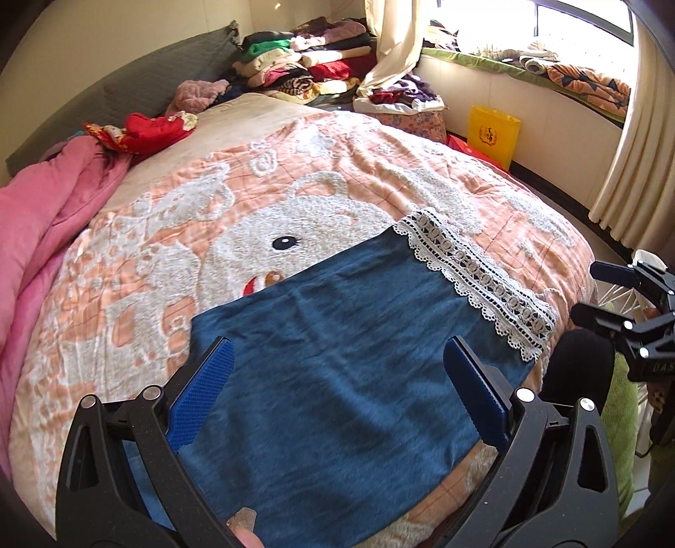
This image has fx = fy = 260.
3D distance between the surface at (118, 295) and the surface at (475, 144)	171.7 centimeters
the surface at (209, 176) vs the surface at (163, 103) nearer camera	the surface at (209, 176)
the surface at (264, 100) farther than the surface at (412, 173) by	64.3 centimeters
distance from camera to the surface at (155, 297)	26.5 centimeters
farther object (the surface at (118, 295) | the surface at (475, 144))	the surface at (475, 144)
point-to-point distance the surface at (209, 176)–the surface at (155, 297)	30.0 centimeters
